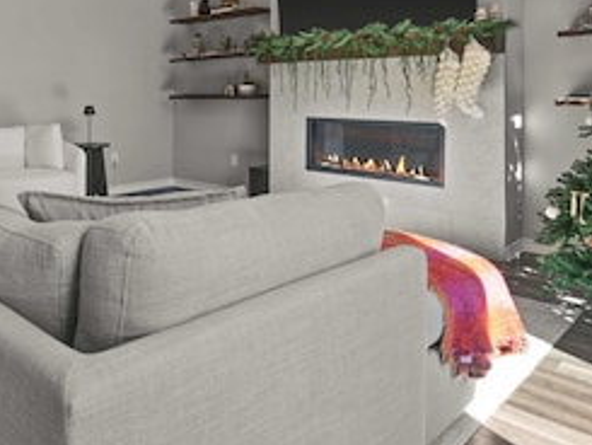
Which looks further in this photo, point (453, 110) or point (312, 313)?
point (453, 110)

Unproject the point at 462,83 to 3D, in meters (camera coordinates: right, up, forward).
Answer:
(1.02, 0.93, 4.13)

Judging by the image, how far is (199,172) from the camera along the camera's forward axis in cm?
649

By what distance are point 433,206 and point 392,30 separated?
127cm

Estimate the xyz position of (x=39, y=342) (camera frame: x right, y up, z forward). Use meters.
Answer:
(-0.34, -0.16, 0.76)

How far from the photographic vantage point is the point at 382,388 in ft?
4.29

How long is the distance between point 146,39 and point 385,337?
18.4ft

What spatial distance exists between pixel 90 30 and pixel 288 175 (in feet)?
8.08

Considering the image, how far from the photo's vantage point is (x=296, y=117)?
16.8 ft

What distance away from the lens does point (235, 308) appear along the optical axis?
3.17 feet

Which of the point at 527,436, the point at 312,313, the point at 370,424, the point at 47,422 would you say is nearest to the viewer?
the point at 47,422

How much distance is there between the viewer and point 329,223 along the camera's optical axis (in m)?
1.23

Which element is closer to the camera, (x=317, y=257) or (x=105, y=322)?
(x=105, y=322)

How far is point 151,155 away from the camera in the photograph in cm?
640

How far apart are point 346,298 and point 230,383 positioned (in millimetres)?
330

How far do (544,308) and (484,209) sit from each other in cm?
106

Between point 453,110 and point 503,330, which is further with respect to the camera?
point 453,110

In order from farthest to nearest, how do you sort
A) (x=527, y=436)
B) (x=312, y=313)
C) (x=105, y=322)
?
(x=527, y=436) > (x=312, y=313) > (x=105, y=322)

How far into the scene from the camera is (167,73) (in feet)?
21.1

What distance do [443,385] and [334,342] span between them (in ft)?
3.43

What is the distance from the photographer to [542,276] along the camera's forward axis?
3.91 metres

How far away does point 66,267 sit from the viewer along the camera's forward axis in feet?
2.84

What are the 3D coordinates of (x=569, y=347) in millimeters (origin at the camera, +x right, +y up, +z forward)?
(1078, -491, 2893)
